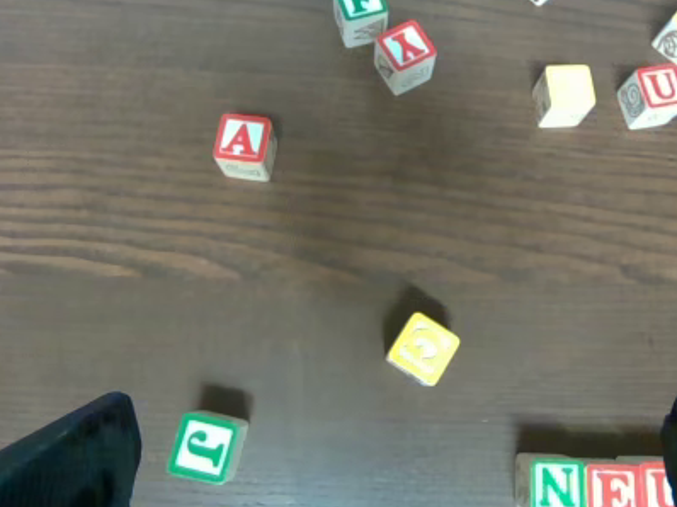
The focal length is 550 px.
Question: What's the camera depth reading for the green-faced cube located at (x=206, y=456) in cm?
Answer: About 28.3 cm

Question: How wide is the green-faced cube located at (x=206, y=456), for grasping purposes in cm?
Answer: About 3.3 cm

